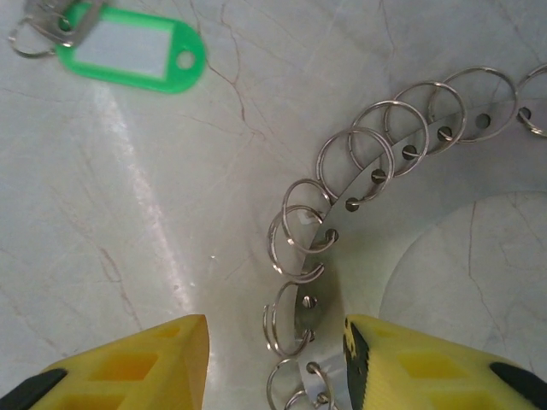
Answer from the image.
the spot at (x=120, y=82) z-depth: 10.7 centimetres.
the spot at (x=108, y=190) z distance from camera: 11.2 centimetres.
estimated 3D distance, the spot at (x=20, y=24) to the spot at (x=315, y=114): 9.9 centimetres.
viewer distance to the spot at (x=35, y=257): 11.7 centimetres.
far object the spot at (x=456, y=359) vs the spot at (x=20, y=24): The spot at (x=20, y=24).
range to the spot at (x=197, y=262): 11.4 centimetres.
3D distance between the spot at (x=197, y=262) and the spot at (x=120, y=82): 6.4 centimetres.
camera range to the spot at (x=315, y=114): 10.5 centimetres.
